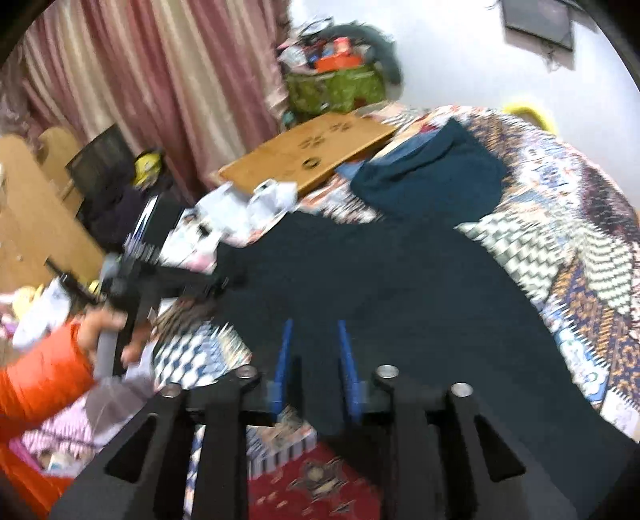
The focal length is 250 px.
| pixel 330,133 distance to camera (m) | 0.720 |
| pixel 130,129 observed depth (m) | 1.039 |
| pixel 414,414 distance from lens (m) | 0.055 |
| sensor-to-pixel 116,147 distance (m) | 1.017 |
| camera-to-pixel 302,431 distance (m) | 0.132 |
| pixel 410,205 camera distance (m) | 0.383 |
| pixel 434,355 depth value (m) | 0.157 |
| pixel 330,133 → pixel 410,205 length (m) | 0.480 |
